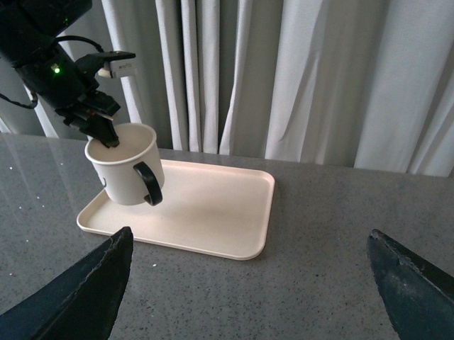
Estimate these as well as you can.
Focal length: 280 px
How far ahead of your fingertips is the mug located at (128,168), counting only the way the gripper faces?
About 24.2 cm, forward only.
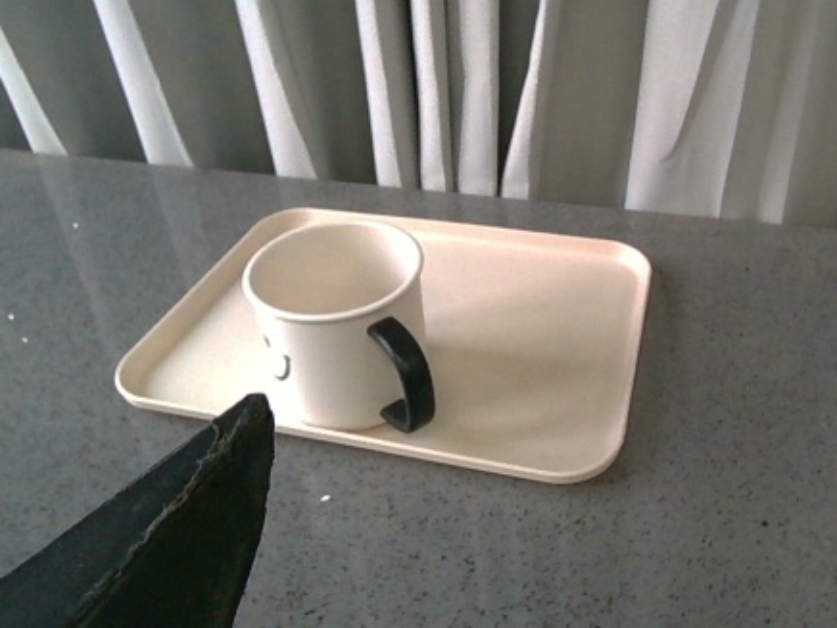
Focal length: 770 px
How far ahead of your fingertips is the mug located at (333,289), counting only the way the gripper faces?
About 31.5 cm, forward only.
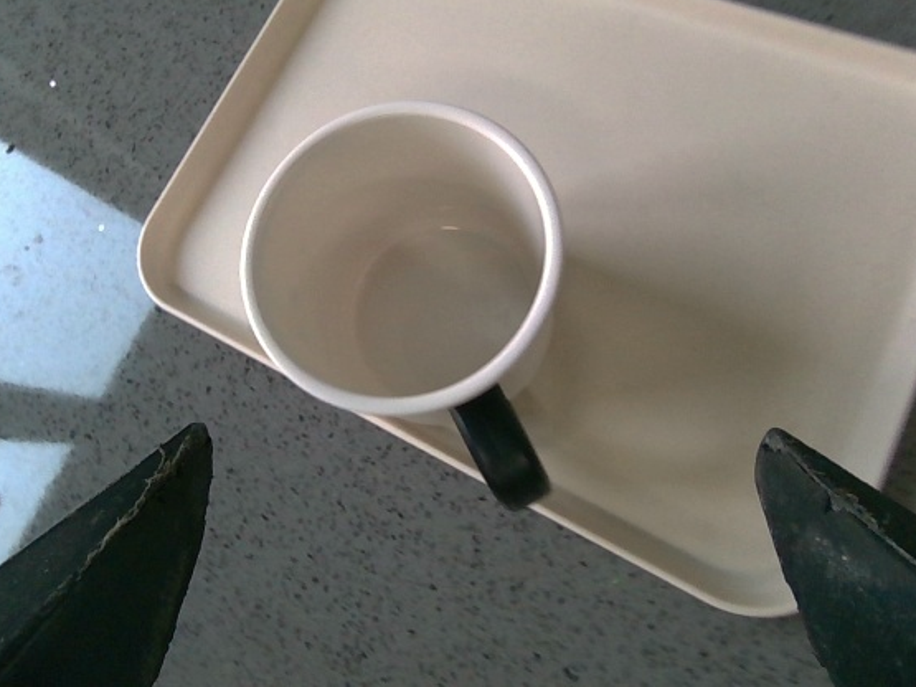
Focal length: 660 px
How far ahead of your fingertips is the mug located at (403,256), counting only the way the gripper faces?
About 17.6 cm, forward only.
